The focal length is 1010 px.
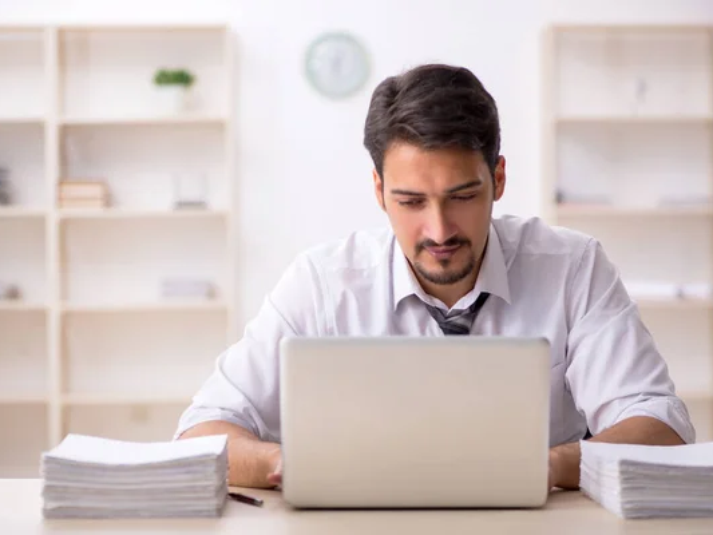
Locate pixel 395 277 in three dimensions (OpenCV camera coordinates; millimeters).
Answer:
(76, 20, 2001)

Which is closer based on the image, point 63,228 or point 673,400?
point 673,400

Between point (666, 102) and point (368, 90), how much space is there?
1.38m

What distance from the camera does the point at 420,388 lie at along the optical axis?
1.23 m

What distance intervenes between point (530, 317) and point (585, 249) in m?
0.19

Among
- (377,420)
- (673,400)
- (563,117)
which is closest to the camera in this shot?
(377,420)

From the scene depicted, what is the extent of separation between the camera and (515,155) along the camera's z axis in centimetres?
463

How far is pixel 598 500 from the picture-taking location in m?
1.38

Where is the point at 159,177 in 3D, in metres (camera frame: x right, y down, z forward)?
(-0.90, -0.41, 4.65)

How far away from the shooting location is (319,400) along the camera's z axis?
124 cm

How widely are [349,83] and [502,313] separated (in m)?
2.83

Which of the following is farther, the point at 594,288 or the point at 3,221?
the point at 3,221

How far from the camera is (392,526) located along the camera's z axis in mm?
1217

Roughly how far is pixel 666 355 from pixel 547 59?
4.78 feet

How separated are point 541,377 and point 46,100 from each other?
3.92 meters

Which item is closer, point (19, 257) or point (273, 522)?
point (273, 522)

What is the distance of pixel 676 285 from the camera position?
4413 mm

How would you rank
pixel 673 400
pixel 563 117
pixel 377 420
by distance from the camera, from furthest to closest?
pixel 563 117
pixel 673 400
pixel 377 420

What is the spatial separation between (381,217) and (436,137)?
2.77 m

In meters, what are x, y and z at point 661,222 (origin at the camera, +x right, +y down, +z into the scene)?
(1.40, -0.21, 4.67)

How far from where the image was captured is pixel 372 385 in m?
1.24

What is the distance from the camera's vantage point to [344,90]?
4.63 meters

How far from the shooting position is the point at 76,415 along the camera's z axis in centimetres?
461
